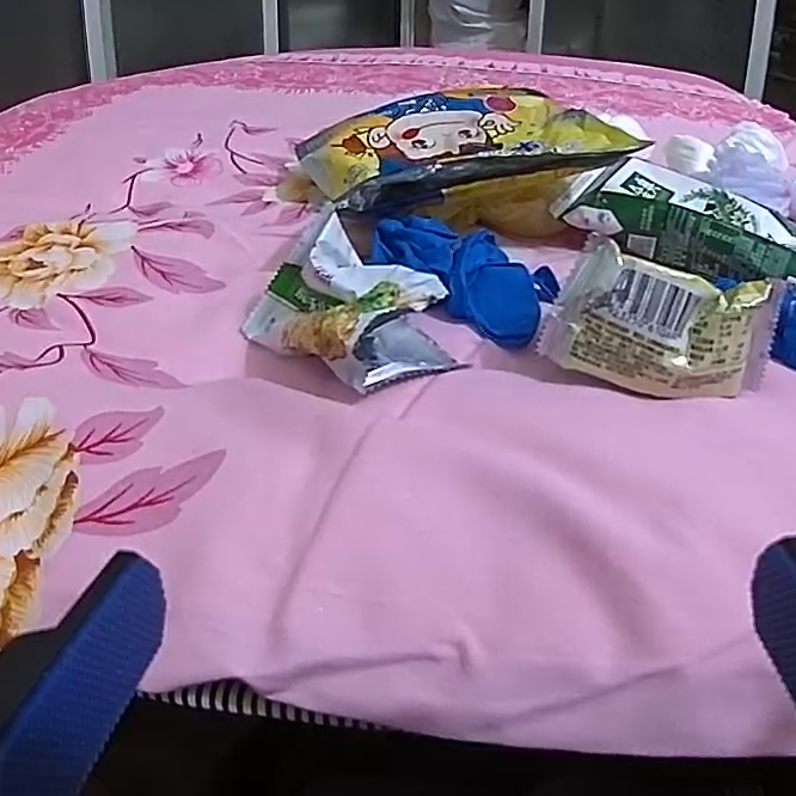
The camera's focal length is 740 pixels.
Along the image's horizontal, which way should someone push the barcode wrapper at <656, 331> to move it toward the torn green-white wrapper at <340, 313>, right or left? Left
Of right or left, which half of the picture contains the barcode wrapper at <656, 331>? Right
